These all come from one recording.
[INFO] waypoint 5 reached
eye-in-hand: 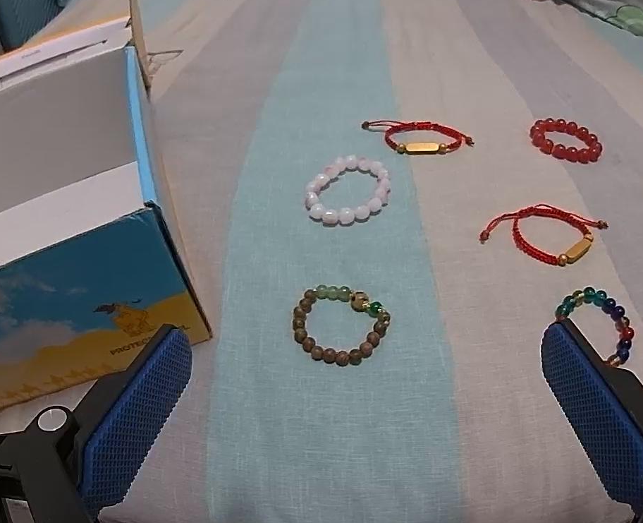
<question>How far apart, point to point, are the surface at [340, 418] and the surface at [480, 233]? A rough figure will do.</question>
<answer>17 cm.</answer>
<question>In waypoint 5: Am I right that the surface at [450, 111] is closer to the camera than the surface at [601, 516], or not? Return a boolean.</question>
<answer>False</answer>
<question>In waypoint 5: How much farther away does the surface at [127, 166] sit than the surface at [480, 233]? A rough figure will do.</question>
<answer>8 cm.</answer>
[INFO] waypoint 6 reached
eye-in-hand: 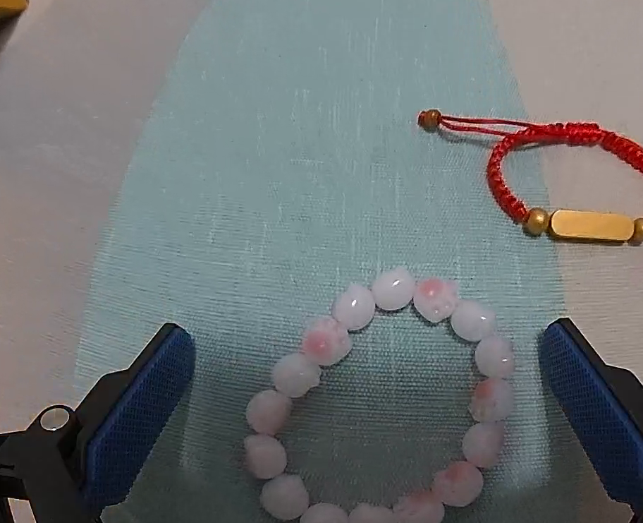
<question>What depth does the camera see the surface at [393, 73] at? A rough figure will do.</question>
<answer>16 cm.</answer>
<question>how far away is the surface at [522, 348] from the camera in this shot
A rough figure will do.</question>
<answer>11 cm.</answer>
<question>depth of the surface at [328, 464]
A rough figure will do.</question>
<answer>10 cm.</answer>
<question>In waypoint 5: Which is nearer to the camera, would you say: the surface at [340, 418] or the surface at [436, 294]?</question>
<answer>The surface at [340, 418].</answer>
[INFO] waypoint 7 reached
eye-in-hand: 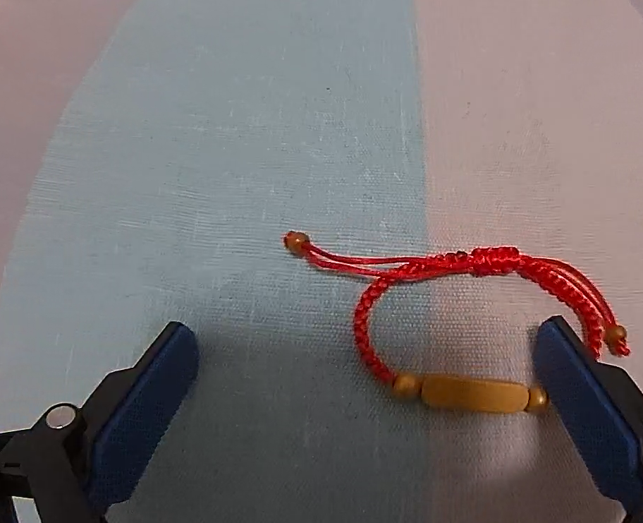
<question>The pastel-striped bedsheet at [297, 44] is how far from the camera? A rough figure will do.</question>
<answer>16 cm.</answer>
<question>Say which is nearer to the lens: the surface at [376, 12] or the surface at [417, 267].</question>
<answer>The surface at [417, 267].</answer>
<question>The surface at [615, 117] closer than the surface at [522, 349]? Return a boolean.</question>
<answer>False</answer>
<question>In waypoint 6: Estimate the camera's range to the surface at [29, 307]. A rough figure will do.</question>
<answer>13 cm.</answer>
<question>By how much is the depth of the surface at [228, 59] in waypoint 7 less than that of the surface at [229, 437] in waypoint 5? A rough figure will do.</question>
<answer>8 cm.</answer>
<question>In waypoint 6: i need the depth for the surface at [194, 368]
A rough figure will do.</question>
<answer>12 cm.</answer>
